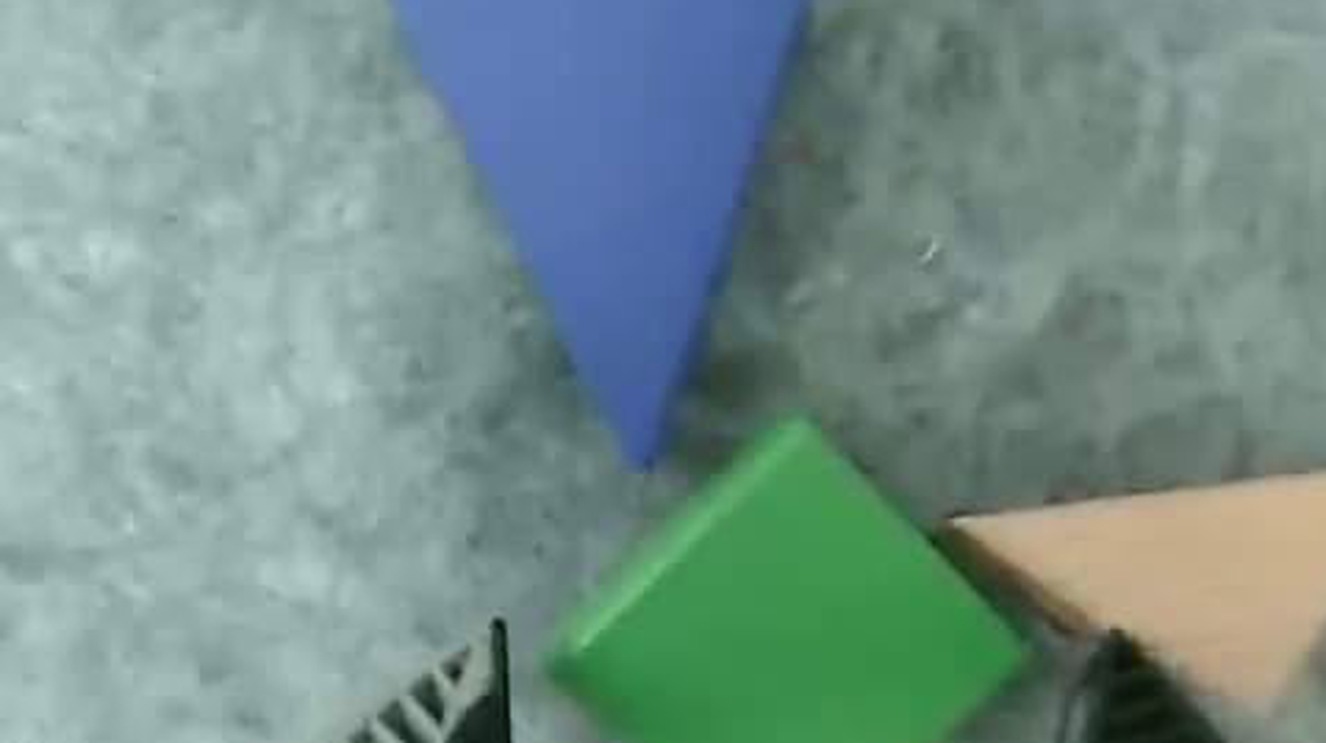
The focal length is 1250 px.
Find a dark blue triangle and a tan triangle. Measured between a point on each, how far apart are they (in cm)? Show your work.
Dark blue triangle: at (575, 62), depth ≈ 11.1 cm
Tan triangle: at (1213, 572), depth ≈ 12.3 cm
Difference in the image plane ≈ 7.7 cm
Depth difference = 12.3 − 11.1 = 1.2 cm
Total distance = √(difference in the image plane² + depth difference²) = √(7.7² + 1.2²) = 7.8 cm
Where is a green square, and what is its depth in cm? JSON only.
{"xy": [789, 641], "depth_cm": 12.2}
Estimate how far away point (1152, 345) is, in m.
0.127
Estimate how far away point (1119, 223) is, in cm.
12.4
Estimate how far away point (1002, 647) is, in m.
0.123
